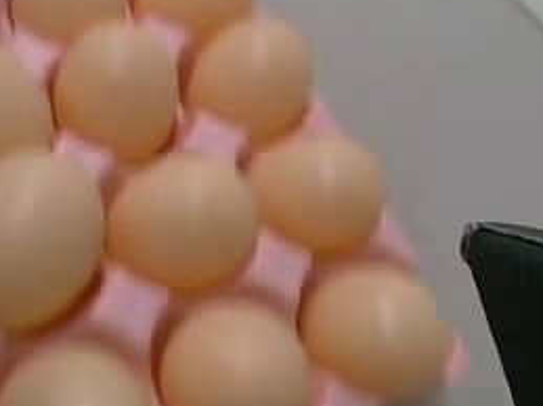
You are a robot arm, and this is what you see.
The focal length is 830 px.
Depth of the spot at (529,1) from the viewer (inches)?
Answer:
16.2 in
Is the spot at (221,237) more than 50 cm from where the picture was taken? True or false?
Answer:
False
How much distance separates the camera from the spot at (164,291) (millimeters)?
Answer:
224 mm
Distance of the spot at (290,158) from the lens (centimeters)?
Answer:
25.4 cm
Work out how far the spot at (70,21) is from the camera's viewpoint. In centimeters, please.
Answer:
26.6 cm
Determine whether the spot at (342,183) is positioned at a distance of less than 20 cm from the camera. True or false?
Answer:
False
